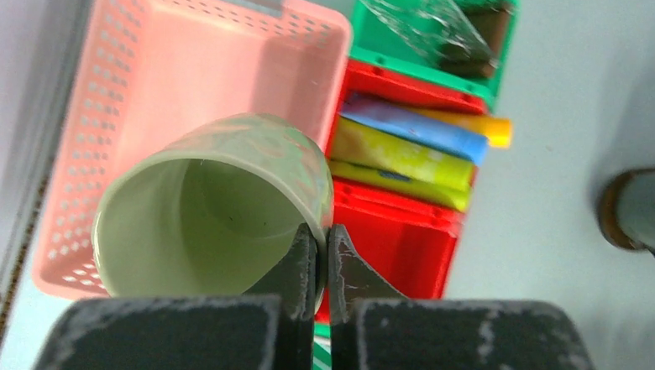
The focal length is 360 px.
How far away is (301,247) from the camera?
11.0cm

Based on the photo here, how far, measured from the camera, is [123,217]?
13.4 cm

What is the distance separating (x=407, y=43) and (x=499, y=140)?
133mm

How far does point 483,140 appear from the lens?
13.03 inches

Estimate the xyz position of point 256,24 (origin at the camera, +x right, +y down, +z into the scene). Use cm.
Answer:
(-7.1, -16.1, 36.3)

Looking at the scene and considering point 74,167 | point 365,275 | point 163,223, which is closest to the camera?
point 365,275

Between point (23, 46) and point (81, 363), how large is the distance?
45.4 centimetres

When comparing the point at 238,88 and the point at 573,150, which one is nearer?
the point at 238,88

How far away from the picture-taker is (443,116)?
36.1cm

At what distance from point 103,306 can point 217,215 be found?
6.00 inches

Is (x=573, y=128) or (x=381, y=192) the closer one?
(x=381, y=192)

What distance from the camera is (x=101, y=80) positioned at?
0.32 meters

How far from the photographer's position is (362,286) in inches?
3.20

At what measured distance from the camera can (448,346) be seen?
0.03 m

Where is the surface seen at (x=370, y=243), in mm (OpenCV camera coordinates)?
(50, 67, 414)

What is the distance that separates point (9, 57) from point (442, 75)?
413 mm

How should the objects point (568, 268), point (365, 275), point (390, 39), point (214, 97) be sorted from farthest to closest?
point (568, 268)
point (214, 97)
point (390, 39)
point (365, 275)

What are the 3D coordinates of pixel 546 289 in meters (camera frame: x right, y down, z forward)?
(0.273, 0.130, 0.445)

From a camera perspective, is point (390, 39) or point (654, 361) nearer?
point (390, 39)

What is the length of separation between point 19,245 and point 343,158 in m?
0.36

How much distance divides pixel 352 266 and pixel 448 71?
34.0 centimetres

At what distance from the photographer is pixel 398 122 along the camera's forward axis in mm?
352

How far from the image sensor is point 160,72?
375 mm
